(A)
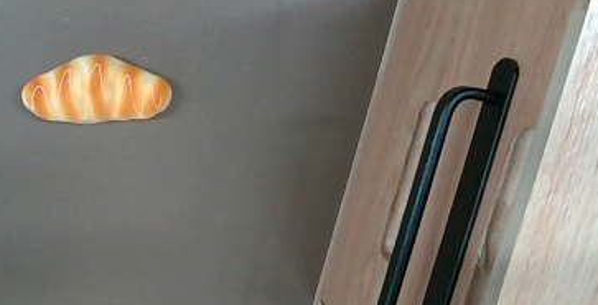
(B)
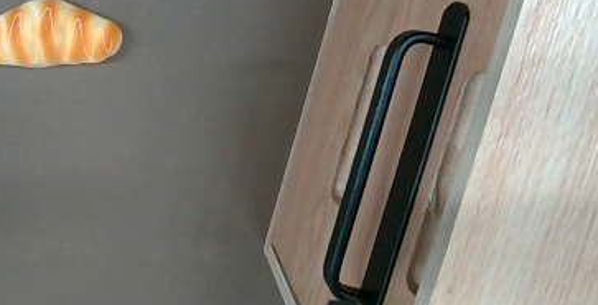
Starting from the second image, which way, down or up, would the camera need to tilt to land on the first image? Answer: up
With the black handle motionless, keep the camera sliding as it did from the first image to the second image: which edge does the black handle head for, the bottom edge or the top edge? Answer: the top edge
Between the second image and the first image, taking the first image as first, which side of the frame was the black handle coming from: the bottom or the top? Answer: the bottom
